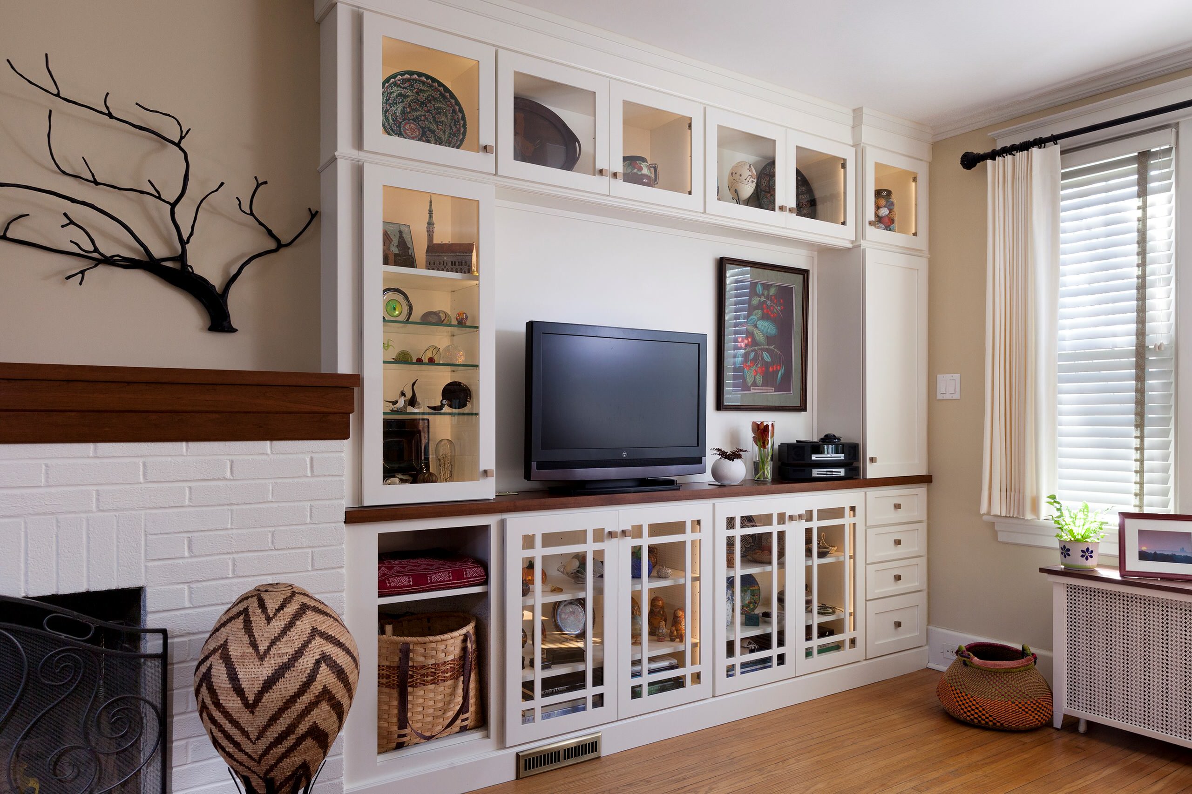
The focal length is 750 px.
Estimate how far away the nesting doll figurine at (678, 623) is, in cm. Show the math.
Endpoints: (677, 607), (677, 642)
Actual size ≈ 13.5 cm
Size in pixels = 642 − 607 = 35 px
Distance = focal length × actual size / size in pixels = 750 × 13.5 / 35 = 289.3 cm
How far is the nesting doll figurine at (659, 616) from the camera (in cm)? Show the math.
Endpoints: (656, 596), (659, 641)
Actual size ≈ 17.7 cm
Size in pixels = √((659 − 656)² + (641 − 596)²) = 45 px
Distance = focal length × actual size / size in pixels = 750 × 17.7 / 45 = 295.0 cm
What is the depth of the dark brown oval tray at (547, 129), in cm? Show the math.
Endpoints: (514, 96), (571, 170)
Actual size ≈ 33.3 cm
Size in pixels = √((571 − 514)² + (170 − 96)²) = 93 px
Distance = focal length × actual size / size in pixels = 750 × 33.3 / 93 = 268.5 cm
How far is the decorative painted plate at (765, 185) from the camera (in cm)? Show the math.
Endpoints: (769, 160), (769, 210)
Actual size ≈ 22.0 cm
Size in pixels = 210 − 160 = 50 px
Distance = focal length × actual size / size in pixels = 750 × 22.0 / 50 = 330.0 cm
